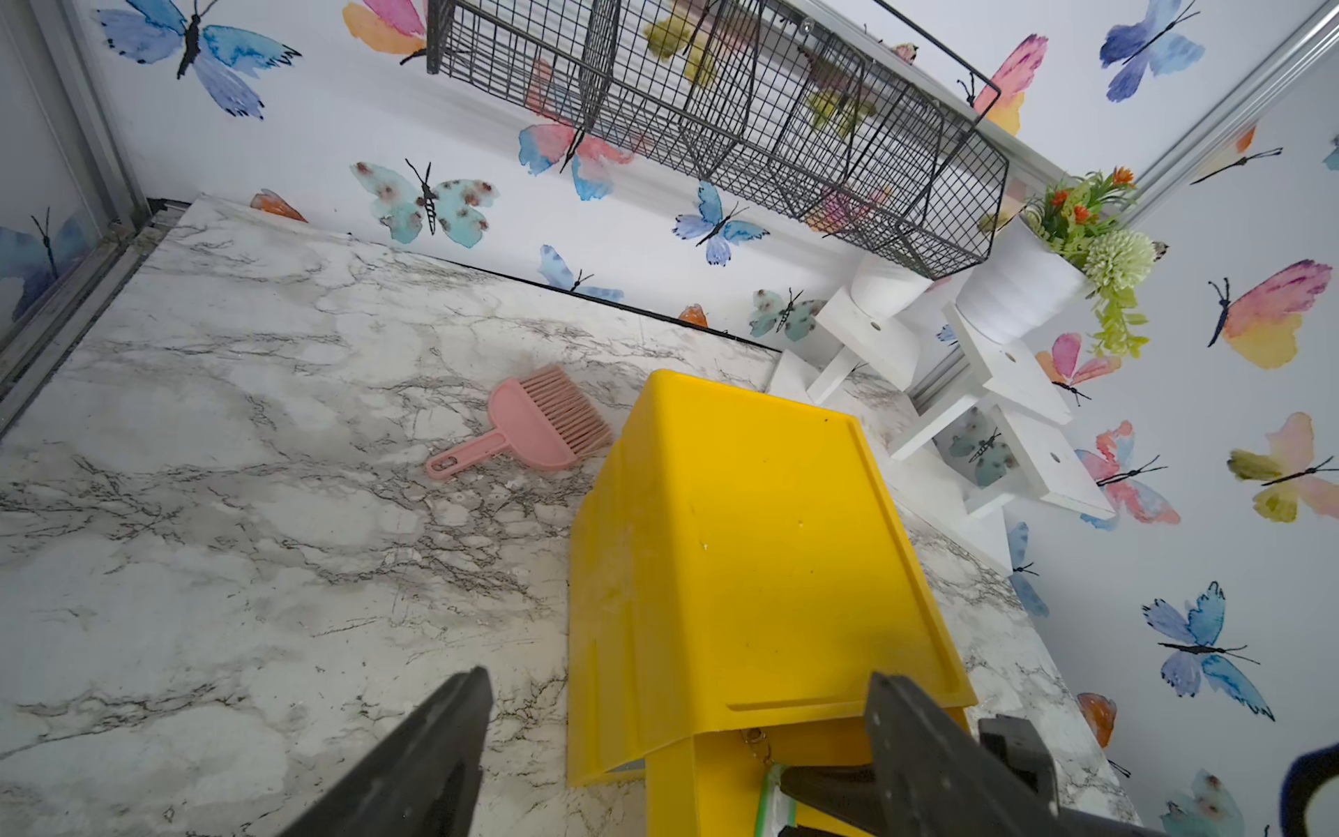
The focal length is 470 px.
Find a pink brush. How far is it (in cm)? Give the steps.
Location: (551, 428)
Edge pixels: (445, 478), (584, 396)
Apparent size = √((584 − 445)² + (478 − 396)²) = 161 px
Actual size ≈ 17.3 cm
Distance from the camera = focal length × actual size / apparent size = 470 × 17.3 / 161 = 50.5 cm
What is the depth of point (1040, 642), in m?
0.679
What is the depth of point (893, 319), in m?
0.707
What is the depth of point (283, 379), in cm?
42.3
